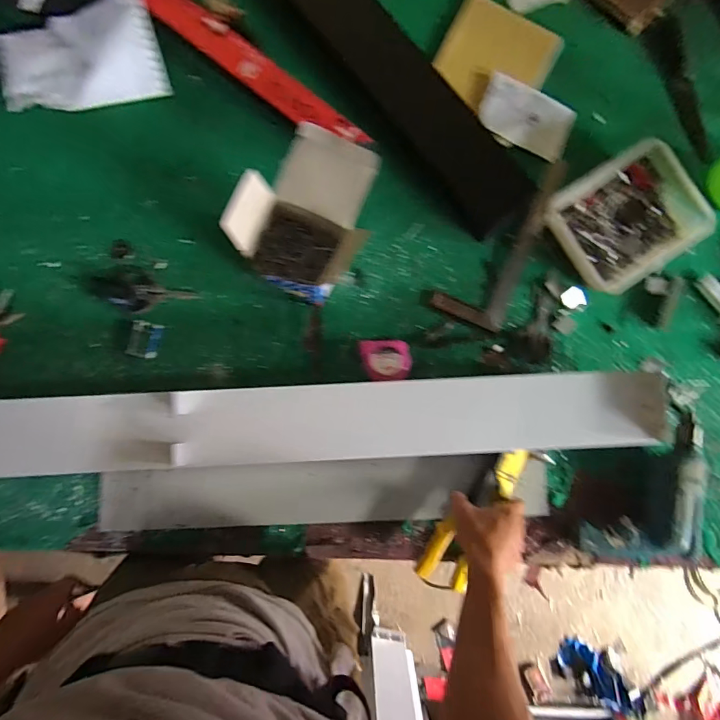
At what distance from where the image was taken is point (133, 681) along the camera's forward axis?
278 mm

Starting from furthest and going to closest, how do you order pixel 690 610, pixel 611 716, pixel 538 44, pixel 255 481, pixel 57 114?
1. pixel 690 610
2. pixel 611 716
3. pixel 538 44
4. pixel 57 114
5. pixel 255 481

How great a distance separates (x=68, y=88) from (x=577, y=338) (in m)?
0.89

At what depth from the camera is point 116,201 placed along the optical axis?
0.68m

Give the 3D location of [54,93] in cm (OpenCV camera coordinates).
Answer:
(-47.5, -41.1, 68.8)

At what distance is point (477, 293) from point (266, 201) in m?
0.34

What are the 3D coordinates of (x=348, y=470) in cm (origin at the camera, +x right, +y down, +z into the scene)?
(-1.8, 16.9, 63.3)

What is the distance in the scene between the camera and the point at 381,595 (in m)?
1.23

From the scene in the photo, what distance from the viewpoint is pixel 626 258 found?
683mm

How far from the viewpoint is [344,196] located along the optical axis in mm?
597

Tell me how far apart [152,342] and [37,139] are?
0.37 metres

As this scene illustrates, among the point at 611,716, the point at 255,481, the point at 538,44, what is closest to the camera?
the point at 255,481

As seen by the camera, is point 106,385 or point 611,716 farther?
point 611,716

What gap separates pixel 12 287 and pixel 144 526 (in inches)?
15.78

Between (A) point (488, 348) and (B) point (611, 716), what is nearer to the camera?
(A) point (488, 348)

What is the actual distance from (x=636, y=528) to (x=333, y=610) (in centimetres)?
46.4

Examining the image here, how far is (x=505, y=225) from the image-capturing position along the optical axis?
67.9 cm

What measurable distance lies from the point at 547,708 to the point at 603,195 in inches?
56.17

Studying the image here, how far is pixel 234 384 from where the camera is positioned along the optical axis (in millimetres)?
643

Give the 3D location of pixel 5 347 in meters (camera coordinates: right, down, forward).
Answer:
(-0.522, -0.016, 0.622)

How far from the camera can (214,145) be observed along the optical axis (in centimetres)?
69.3

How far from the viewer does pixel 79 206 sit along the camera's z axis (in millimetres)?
669
